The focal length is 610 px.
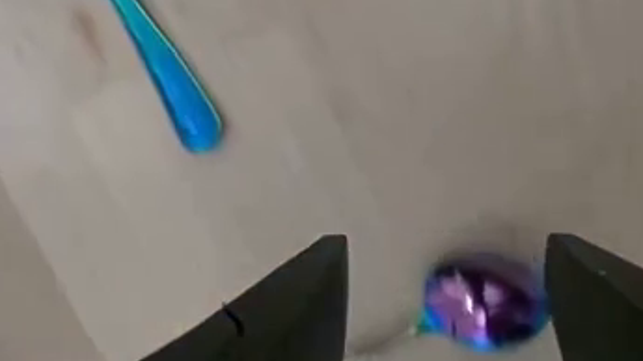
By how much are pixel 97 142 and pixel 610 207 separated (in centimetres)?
17.0

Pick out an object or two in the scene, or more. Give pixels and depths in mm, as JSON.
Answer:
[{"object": "spoon", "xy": [481, 304], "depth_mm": 161}]

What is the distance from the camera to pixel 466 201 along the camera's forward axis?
16.8cm

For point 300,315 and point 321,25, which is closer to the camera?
point 300,315

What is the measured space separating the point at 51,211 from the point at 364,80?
0.453ft

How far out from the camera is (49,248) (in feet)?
0.804

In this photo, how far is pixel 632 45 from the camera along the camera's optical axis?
0.456ft

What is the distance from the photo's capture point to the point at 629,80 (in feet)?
0.464

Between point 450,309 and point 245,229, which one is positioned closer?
point 450,309

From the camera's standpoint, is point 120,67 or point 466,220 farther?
point 120,67

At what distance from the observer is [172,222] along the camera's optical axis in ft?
0.706

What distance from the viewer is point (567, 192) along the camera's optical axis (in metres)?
0.155

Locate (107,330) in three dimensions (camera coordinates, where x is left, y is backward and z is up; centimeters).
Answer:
(8.1, -24.3, -5.7)

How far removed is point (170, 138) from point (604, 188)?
13.6 cm

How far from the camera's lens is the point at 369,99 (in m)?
0.172

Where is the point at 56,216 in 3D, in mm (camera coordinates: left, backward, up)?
(98, -239, -13)

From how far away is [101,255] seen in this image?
0.234m
